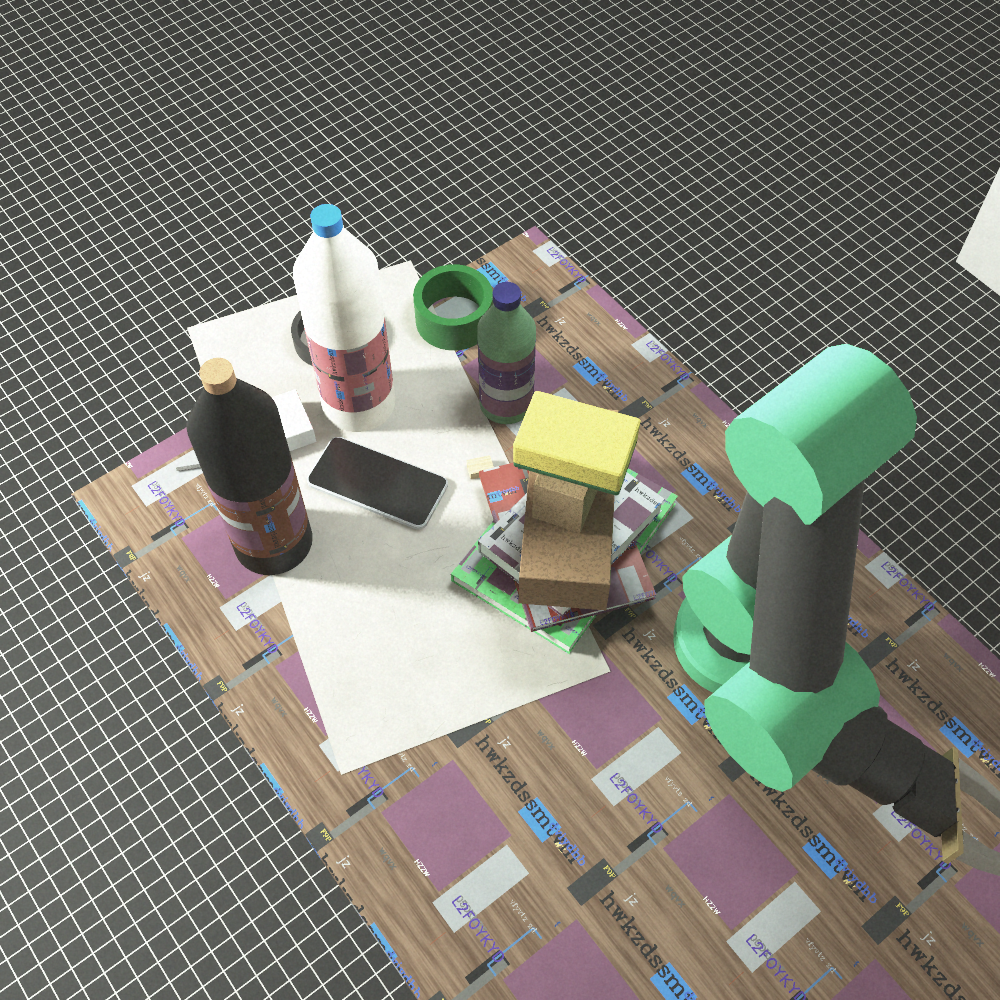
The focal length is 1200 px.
Prompt: Need to know if point column 305, row 515 is further from the camera than point column 844, row 347.
Options: No | Yes
Response: Yes

Prompt: How far is the phone seen at column 378, row 482 to the bottle seen at column 506, row 356?
Options: 37 centimeters | 12 centimeters | 6 centimeters | 21 centimeters
Response: 21 centimeters

Prompt: Estimate how far from the lens the bottle seen at column 506, row 356 is.
Options: 132 centimeters | 83 centimeters | 328 centimeters | 208 centimeters
Response: 132 centimeters

Prompt: what depth is the phone seen at column 378, row 482 at
Options: 138 centimeters | 266 centimeters
Response: 138 centimeters

Prompt: If I'm looking through this camera, how far away is point column 929, row 735?
Options: 123 centimeters | 262 centimeters
Response: 123 centimeters

Prompt: Point column 298, row 533 is further than point column 839, row 401 by how much?
Options: 39 centimeters | 75 centimeters
Response: 39 centimeters

Prompt: Does point column 103, row 936 appear deeper in the image than point column 735, row 667?
Options: Yes | No
Response: Yes

